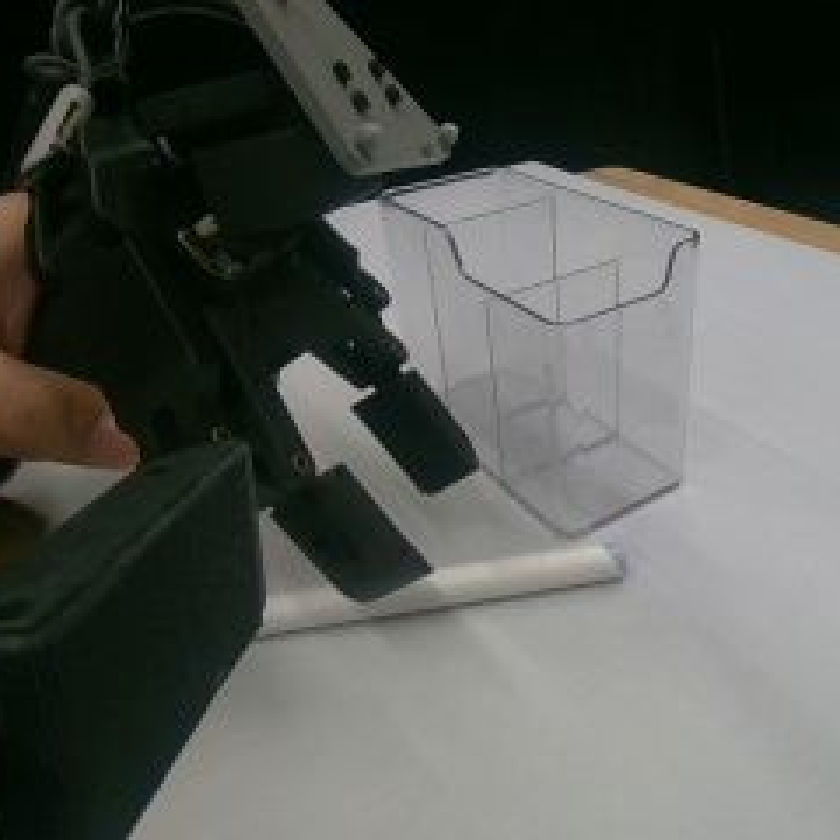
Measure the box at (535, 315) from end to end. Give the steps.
Physical size ≈ 13.2 cm
Endpoints: (523, 502), (545, 174)
Apparent size = √((545 − 523)² + (502 − 174)²) = 329 px
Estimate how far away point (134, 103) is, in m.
0.17
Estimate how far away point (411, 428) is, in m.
0.25
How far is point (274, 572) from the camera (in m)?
0.27
